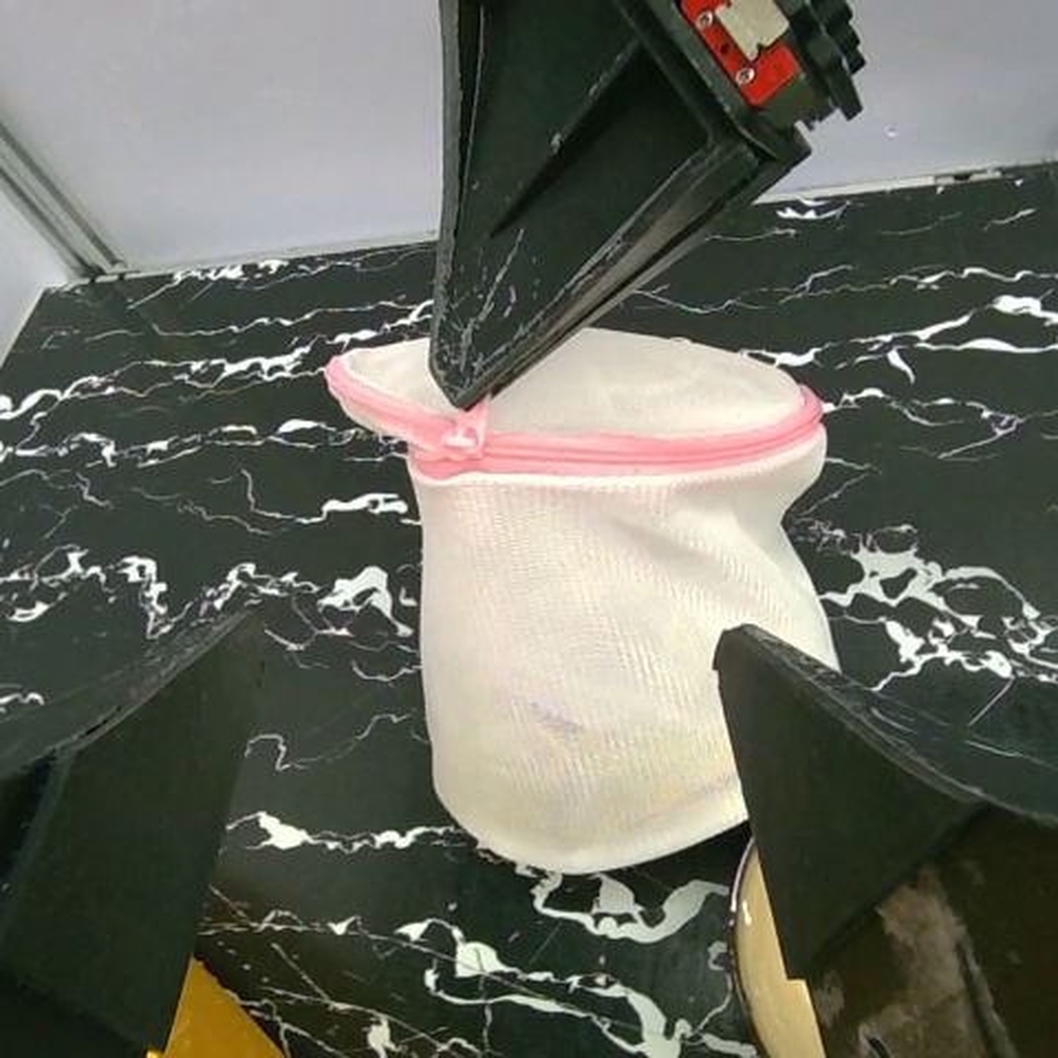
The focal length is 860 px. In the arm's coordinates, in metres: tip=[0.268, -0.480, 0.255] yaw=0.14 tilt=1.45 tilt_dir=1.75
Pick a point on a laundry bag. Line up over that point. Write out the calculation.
Laundry bag: at (605, 505)
Where the gripper would land: (628, 848)
Error right in the image: about 0.015 m, ignoring height (the point only appears left of the landing spot because of the viewpoint)
Error up in the image: about 0.059 m
Image right, in the arm's axes = (cos(yaw), sin(yaw)) = (cos(0.14), sin(0.14)) = (0.990, 0.140)
Image up, in the arm's axes = (-sin(yaw), cos(yaw)) = (-0.140, 0.990)
Move = error right * image right + error up * image up = 0.015 * (0.990, 0.140) + 0.059 * (-0.140, 0.990) = (0.007, 0.061) m
Goal = tip + move = (0.268, -0.480) + (0.007, 0.061) = (0.275, -0.419) m
Length of the move = sqrt(0.007^2 + 0.061^2) = 0.061 m
Lined up to begin with (within 0.02 m)? 0.061 >= 0.02, so no
